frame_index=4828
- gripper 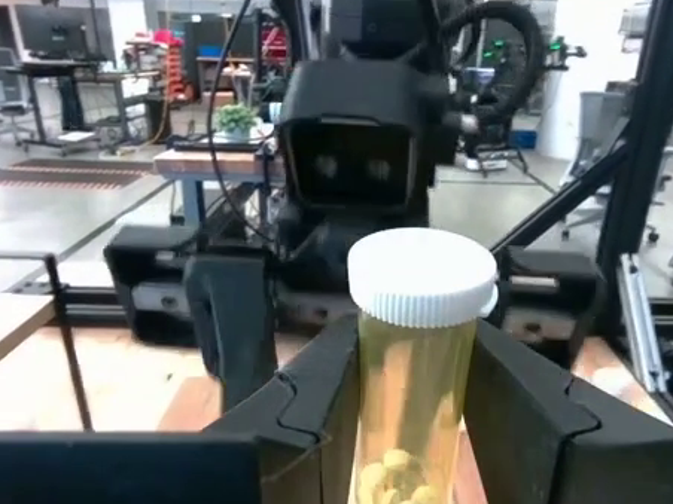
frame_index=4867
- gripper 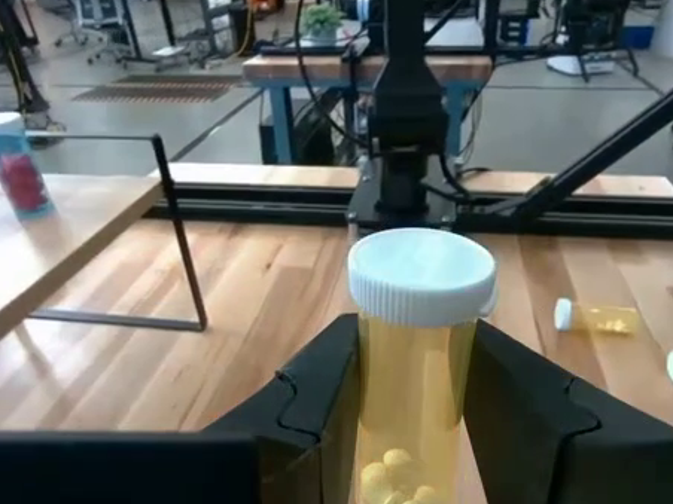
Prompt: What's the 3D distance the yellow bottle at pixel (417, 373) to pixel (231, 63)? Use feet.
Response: 18

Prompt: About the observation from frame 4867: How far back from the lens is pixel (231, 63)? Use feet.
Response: 17

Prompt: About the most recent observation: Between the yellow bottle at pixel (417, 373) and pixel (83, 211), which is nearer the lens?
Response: yellow bottle at pixel (417, 373)

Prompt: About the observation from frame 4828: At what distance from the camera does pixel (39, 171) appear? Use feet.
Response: 14

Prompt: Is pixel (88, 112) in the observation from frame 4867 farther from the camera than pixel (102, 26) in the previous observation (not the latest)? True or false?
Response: false

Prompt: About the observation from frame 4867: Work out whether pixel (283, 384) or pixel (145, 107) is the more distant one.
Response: pixel (145, 107)

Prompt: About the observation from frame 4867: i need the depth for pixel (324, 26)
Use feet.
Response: 5

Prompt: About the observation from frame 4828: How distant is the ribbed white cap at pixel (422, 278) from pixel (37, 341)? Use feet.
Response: 2

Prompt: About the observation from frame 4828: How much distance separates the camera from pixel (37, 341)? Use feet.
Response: 2

